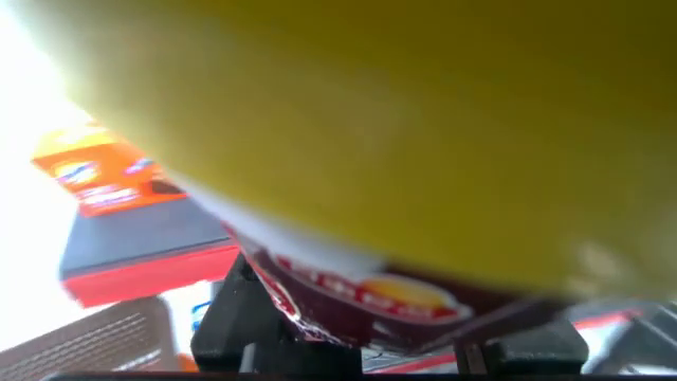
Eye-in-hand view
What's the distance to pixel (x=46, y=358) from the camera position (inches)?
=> Somewhere near 14.8 inches.
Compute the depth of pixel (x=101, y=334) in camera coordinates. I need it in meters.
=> Roughly 0.384 meters from the viewpoint.
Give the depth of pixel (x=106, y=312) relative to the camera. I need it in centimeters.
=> Somewhere near 37.7 centimeters.
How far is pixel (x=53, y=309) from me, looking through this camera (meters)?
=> It's about 0.375 meters away.
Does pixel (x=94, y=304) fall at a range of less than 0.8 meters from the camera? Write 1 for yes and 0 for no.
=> 1
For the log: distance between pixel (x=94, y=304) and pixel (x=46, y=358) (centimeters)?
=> Looks like 8.8 centimeters.
